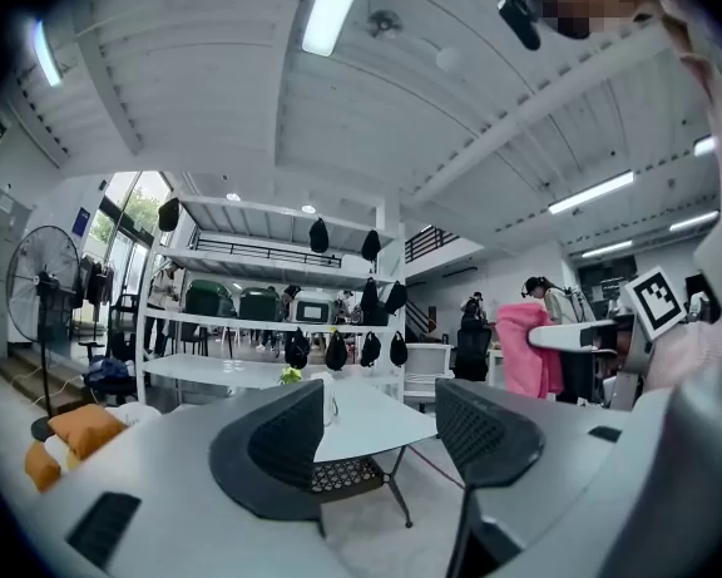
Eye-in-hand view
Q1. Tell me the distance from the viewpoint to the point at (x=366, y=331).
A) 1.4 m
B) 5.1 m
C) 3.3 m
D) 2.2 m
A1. A

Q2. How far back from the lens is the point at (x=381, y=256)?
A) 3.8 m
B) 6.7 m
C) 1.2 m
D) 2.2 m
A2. D

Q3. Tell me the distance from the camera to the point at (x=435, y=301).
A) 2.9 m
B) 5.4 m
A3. B

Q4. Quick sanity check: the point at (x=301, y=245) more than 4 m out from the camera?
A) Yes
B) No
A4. B

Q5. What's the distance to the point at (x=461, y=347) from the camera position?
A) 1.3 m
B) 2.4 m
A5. B

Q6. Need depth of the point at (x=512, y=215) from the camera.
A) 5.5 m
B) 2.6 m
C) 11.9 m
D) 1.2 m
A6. B

